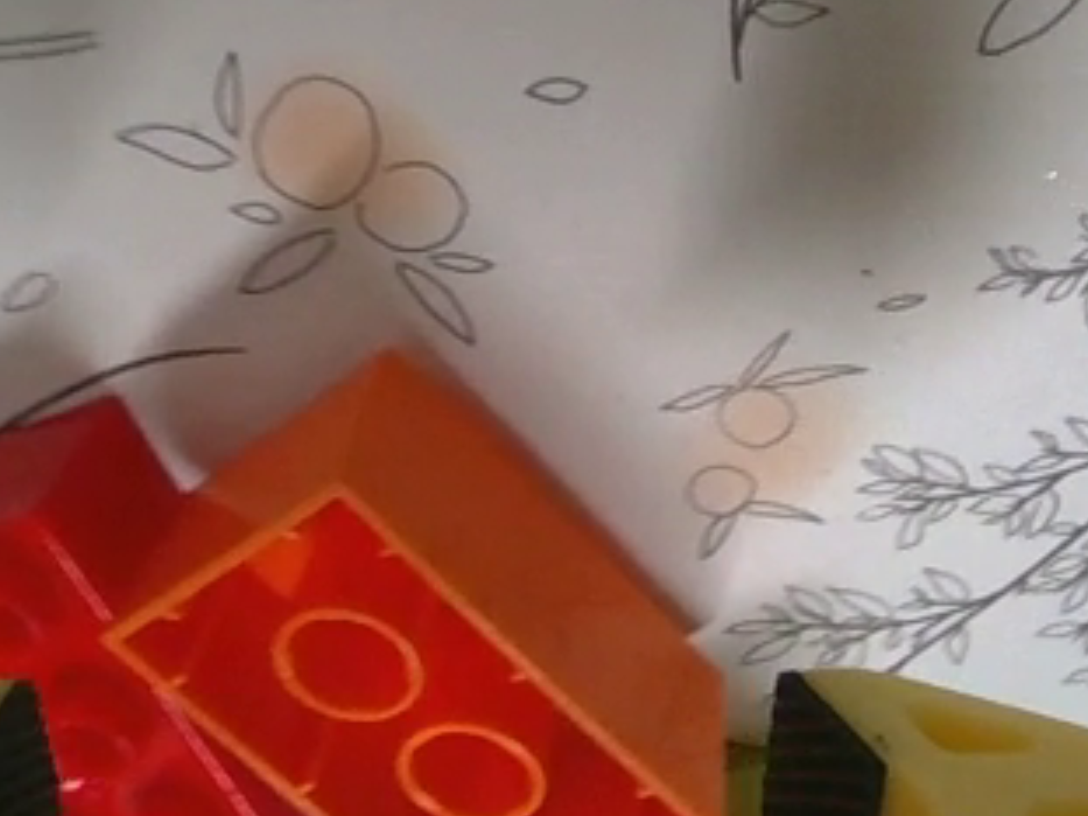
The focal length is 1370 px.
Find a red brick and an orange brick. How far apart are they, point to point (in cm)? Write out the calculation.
Red brick: at (19, 583), depth ≈ 12.5 cm
Orange brick: at (421, 709), depth ≈ 12.1 cm
Offset in the image plane ≈ 3.8 cm
Depth offset = 12.5 − 12.1 = 0.4 cm
Distance = √(offset in the image plane² + depth offset²) = √(3.8² + 0.4²) = 3.8 cm
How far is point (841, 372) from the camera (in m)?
0.119
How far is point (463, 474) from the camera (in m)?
0.122
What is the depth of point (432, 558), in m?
0.110
